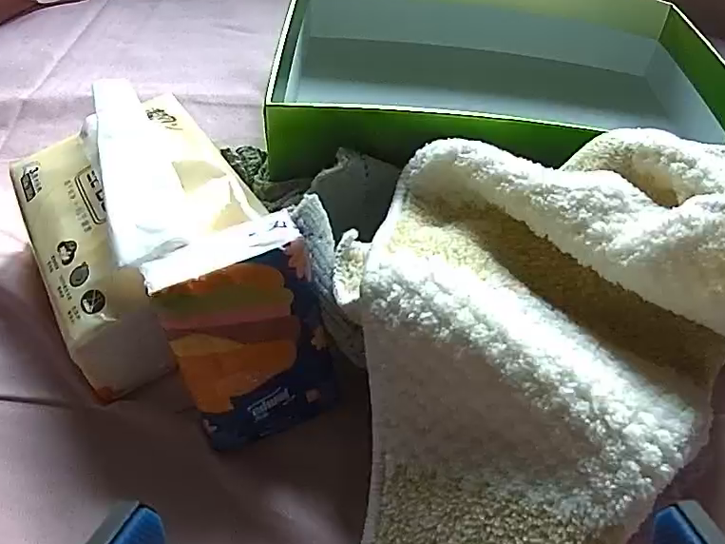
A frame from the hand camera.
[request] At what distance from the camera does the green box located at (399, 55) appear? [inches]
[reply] About 15 in.
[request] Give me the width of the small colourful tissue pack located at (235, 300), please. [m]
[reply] About 0.05 m.
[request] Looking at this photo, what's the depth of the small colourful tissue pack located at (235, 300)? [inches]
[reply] About 7 in.
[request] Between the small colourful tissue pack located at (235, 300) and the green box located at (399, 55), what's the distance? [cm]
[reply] About 28 cm.
